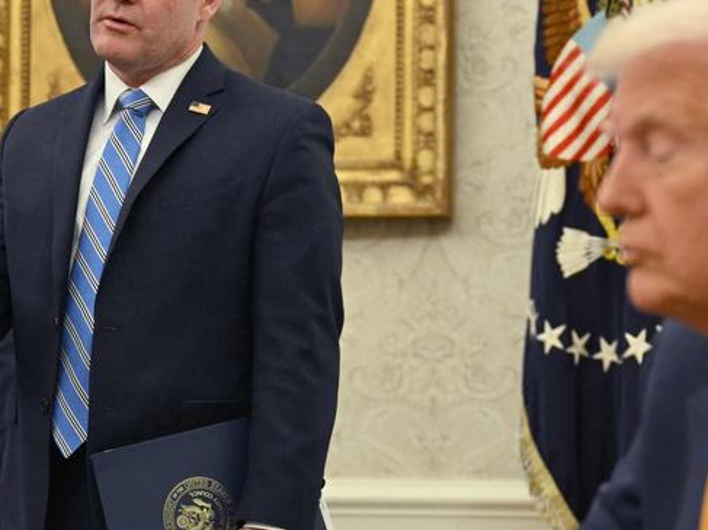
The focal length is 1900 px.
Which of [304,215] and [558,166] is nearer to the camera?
[304,215]

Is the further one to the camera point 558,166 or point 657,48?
point 558,166

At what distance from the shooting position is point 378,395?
5820 millimetres

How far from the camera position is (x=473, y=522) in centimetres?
571

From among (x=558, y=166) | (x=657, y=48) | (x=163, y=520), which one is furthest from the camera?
(x=558, y=166)

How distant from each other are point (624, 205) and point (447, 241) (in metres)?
3.91

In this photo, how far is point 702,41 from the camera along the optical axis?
1825mm

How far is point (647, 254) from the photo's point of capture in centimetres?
187

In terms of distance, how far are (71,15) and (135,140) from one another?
2538mm

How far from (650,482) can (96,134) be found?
174cm

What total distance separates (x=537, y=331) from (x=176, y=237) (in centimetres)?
217

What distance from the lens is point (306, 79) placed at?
5.78m

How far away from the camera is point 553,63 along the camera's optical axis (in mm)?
5371

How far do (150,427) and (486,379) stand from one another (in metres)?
2.62

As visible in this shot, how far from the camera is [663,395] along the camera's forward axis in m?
2.06

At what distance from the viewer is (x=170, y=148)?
3.40 meters

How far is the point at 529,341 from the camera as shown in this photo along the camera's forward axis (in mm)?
5372

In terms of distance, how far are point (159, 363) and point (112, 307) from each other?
0.43 feet

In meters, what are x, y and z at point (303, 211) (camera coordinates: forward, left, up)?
(3.43, 0.09, 0.10)

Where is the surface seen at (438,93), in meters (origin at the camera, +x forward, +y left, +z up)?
(5.73, -0.25, 0.51)

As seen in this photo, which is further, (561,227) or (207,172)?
(561,227)

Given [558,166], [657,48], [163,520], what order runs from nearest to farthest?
[657,48] < [163,520] < [558,166]

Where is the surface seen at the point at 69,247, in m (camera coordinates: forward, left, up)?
(3.37, 0.51, 0.03)
